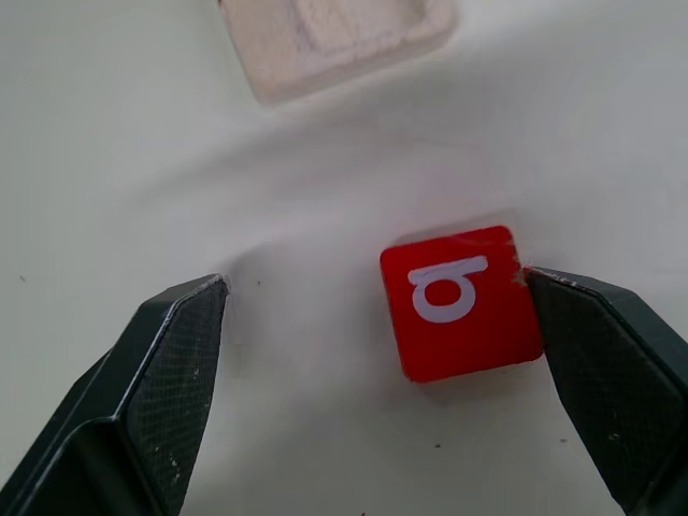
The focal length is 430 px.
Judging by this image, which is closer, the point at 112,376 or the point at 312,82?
the point at 112,376

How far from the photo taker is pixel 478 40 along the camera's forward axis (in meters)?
0.11

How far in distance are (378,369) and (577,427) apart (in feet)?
0.13

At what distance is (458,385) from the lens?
0.312 ft

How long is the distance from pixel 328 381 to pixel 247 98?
2.97 inches

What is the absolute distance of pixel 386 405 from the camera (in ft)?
0.32

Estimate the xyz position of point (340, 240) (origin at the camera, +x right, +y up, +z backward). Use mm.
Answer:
(0, 4, -106)

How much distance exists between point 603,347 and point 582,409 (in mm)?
15

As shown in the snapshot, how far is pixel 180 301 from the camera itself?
76mm

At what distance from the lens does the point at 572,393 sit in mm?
80

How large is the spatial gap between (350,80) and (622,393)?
0.301 ft

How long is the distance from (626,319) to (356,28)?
95mm

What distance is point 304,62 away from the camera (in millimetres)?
112

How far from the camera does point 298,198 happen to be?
10.8 cm

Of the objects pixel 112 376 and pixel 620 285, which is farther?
pixel 620 285

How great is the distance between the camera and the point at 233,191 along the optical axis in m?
0.11

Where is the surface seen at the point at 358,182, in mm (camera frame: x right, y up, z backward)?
(5, 19, -108)

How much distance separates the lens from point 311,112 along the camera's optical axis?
111 mm

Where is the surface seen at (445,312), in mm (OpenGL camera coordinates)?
(23, -12, -93)

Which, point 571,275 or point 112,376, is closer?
point 112,376

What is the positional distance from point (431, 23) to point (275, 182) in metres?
0.06
